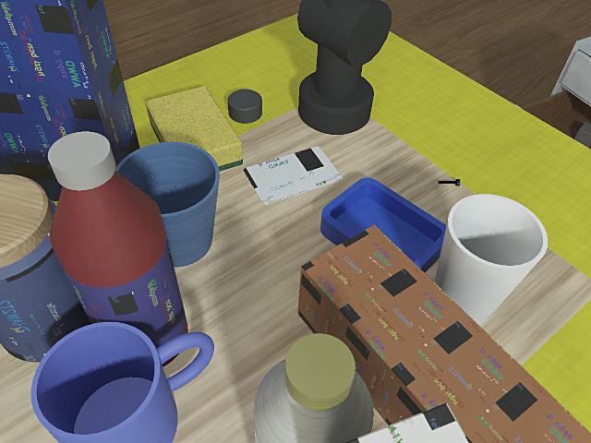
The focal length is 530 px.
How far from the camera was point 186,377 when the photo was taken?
1.194 ft

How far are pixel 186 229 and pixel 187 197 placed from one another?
0.230 feet

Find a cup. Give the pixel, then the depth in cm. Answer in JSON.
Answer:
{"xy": [493, 242], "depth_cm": 40.7}

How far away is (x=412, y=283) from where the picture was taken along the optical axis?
0.368 meters

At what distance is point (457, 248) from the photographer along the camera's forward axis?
35.5 cm

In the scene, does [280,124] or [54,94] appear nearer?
[54,94]

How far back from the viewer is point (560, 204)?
1.689 feet

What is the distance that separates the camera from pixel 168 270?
1.105 feet

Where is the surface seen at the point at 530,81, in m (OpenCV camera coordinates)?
(0.999, -0.594, 2.255)

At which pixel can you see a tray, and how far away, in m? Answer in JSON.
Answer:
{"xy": [388, 217], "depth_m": 0.492}

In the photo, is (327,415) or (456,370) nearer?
(327,415)

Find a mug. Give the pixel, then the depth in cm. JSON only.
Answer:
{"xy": [113, 385], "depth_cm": 37.8}

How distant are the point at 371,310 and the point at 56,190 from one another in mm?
311

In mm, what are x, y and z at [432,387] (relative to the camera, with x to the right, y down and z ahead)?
(83, 100, 319)

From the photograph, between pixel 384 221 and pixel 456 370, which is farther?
pixel 384 221

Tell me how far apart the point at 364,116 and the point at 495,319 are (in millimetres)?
250

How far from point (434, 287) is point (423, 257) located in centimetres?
7.6

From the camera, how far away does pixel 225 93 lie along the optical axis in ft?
2.010

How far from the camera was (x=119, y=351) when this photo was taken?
1.154 feet

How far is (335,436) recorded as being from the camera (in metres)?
0.239

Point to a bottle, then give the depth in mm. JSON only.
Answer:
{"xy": [113, 242], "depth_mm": 286}
